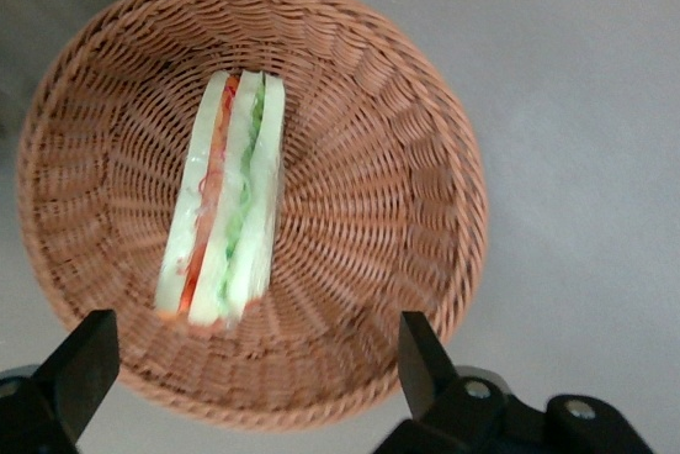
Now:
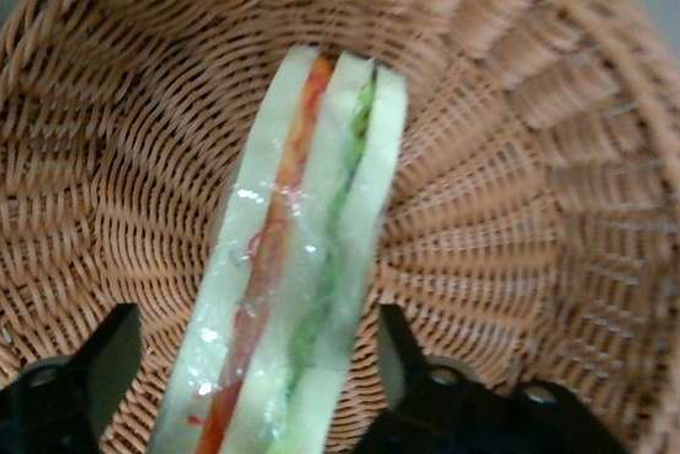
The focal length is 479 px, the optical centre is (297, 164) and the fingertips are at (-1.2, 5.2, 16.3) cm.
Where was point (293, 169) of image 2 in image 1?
[220, 142]
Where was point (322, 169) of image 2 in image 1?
[236, 139]
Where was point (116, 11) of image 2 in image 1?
[103, 69]
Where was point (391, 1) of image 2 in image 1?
[269, 34]
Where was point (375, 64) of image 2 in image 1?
[263, 75]
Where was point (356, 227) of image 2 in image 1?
[259, 167]
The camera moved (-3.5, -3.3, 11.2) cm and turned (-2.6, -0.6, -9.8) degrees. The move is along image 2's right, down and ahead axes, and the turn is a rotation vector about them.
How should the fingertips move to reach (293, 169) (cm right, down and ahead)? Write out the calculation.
Same point in image 1: (220, 142)
Lens distortion: small
With the camera's turn undone = (220, 142) rotated by (2.6, 0.6, 9.8) degrees = (232, 108)
Shift in x = 232 - 293 = -61 px
Pixels from centre = 232 - 297 = -65 px
Depth = (focal length * move right - pixels from centre * move ahead) / shift = (479 * (-3.5) - (-65) * 11.2) / (-61) = (-1676.5 - (-728)) / (-61) = -948.5 / (-61) = 15.5 cm
Right of the camera = (x - centre x) * depth / focal length = (293 - 297) * 15.5 / 479 = -0.1 cm
Down from the camera = (y - centre y) * depth / focal length = (169 - 164) * 15.5 / 479 = 0.2 cm
Offset = (right, down, depth) - fingertips = (-0.1, 0.2, 15.5) - (-1.2, 5.2, 16.3) = (1.1, -5.0, -0.8) cm
Would the fingertips close on that exact spot? no
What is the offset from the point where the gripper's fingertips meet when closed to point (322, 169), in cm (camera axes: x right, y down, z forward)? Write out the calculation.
Same point in image 1: (236, 139)
Lens distortion: small
With the camera's turn undone = (236, 139) rotated by (2.6, 0.6, 9.8) degrees = (248, 108)
Shift in x = 248 - 322 = -74 px
Pixels from centre = 248 - 297 = -49 px
Depth = (focal length * move right - pixels from centre * move ahead) / shift = (479 * (-3.5) - (-49) * 11.2) / (-74) = (-1676.5 - (-548.8)) / (-74) = -1127.7 / (-74) = 15.2 cm
Right of the camera = (x - centre x) * depth / focal length = (322 - 297) * 15.2 / 479 = 0.8 cm
Down from the camera = (y - centre y) * depth / focal length = (169 - 164) * 15.2 / 479 = 0.2 cm
Offset = (right, down, depth) - fingertips = (0.8, 0.2, 15.2) - (-1.2, 5.2, 16.3) = (2.0, -5.0, -1.1) cm
Would the fingertips close on that exact spot? no
